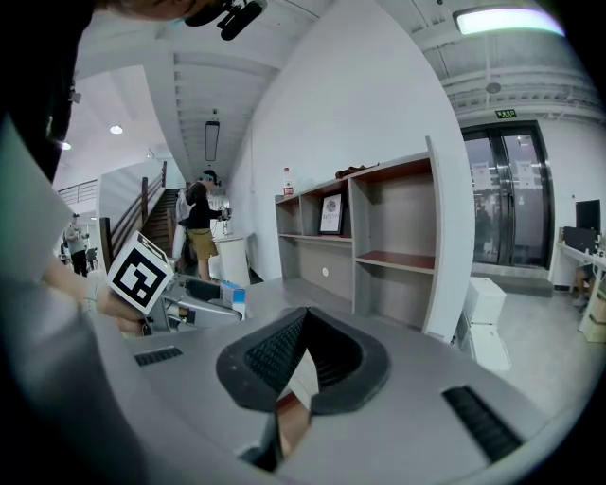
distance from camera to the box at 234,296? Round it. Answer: approximately 0.2 m
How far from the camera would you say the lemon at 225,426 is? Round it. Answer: No lemon in view, so I can't say.
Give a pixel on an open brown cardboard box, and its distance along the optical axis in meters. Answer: No open brown cardboard box in view, so I can't say.
